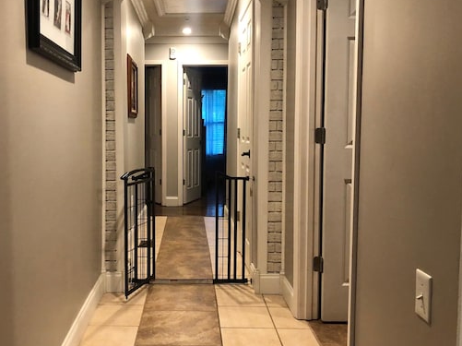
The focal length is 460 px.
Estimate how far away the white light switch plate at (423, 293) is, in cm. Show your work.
Opposite edges: (424, 271), (422, 320)
True size ≈ 12.0 cm
Size in pixels = sqrt((424 - 422)^2 + (320 - 271)^2) = 49 px
Depth = focal length * true size / size in pixels = 460 * 12.0 / 49 = 112.7 cm
